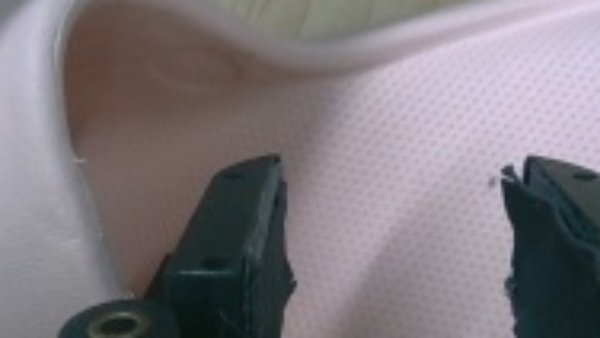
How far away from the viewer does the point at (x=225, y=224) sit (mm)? 90 mm.
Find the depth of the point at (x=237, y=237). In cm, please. 8.7 cm.
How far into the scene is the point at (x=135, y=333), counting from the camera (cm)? 7.5 cm.
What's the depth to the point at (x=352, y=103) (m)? 0.167 m.
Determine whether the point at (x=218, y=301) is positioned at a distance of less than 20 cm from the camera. Yes.
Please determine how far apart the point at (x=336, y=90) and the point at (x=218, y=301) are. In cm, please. 9.7 cm.
